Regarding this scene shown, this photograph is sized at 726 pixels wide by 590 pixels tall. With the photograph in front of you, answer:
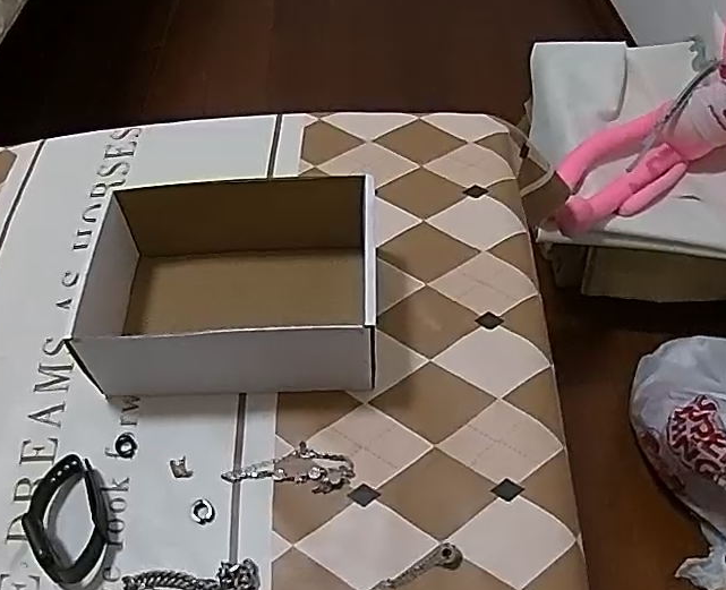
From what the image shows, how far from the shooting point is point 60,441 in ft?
1.386

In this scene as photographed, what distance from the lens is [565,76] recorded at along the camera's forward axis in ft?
3.415

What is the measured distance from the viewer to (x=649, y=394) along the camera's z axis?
0.828 m

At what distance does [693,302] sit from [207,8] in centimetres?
127.9

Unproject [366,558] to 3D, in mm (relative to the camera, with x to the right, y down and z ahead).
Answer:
(0, 147, 373)

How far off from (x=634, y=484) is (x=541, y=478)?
527 millimetres

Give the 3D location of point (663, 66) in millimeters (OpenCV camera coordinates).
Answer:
(466, -389, 1020)

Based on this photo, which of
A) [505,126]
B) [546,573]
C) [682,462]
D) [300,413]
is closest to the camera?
[546,573]

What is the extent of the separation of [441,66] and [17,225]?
1053mm

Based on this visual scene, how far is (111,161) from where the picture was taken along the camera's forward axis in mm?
578

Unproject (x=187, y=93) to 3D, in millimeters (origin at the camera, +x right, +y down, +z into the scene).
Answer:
(-366, -419, 1369)

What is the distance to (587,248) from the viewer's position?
88.6 cm

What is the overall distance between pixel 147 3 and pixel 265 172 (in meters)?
1.331

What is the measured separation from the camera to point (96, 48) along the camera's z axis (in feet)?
4.931

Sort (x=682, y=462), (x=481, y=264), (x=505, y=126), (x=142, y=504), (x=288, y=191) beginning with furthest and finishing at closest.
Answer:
(x=682, y=462) → (x=505, y=126) → (x=481, y=264) → (x=288, y=191) → (x=142, y=504)

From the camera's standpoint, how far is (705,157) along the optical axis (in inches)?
35.89

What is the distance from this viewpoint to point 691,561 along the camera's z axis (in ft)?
2.473

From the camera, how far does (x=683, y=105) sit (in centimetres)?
88.4

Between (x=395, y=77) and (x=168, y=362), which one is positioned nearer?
(x=168, y=362)

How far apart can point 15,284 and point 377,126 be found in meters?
0.323

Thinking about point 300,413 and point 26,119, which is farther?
point 26,119

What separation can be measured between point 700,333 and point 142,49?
130.1 cm

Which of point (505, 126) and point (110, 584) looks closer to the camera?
point (110, 584)
